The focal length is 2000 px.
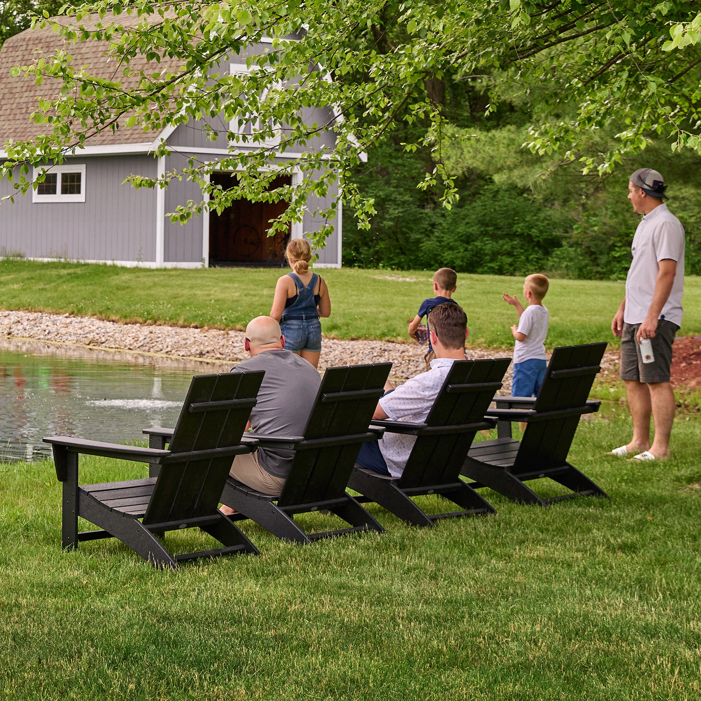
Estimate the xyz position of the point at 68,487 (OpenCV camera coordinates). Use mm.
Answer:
(-1524, 744, 10805)

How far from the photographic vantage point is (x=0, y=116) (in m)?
61.5

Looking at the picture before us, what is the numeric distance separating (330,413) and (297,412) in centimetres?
62

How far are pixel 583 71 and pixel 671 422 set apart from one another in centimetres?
433

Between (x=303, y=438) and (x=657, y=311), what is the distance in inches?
210

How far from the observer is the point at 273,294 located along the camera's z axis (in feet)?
157

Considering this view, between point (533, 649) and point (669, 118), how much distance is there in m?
12.9

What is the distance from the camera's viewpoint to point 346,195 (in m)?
17.7

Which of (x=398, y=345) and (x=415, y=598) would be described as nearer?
(x=415, y=598)

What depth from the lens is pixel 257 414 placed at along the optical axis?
12.2 metres

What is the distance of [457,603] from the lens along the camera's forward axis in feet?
30.5

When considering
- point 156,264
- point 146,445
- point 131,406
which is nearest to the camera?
point 146,445

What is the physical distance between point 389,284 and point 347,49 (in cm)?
3599

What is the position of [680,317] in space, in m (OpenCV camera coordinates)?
(2.69, -0.27, 16.30)

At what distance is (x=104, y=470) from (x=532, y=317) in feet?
14.6

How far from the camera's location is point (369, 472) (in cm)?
1277

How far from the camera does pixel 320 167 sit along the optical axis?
17.7 m

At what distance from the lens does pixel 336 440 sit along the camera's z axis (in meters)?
11.6

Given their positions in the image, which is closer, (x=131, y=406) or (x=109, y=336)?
(x=131, y=406)

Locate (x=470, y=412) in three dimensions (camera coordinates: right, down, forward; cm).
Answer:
(77, 40, 1286)

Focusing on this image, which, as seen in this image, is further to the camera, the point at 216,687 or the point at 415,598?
the point at 415,598

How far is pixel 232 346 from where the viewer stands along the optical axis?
35.4 metres

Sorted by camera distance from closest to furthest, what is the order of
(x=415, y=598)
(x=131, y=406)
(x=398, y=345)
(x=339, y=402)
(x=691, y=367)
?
1. (x=415, y=598)
2. (x=339, y=402)
3. (x=131, y=406)
4. (x=691, y=367)
5. (x=398, y=345)
